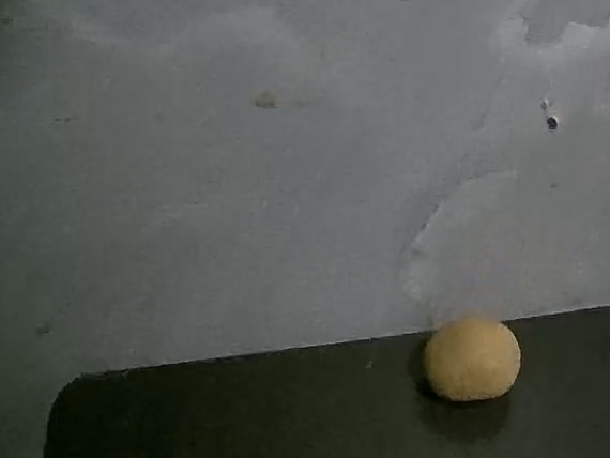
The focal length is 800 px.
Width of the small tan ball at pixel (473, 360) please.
Somewhere near 26 mm.
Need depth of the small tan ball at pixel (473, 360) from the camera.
It's 204 mm away.
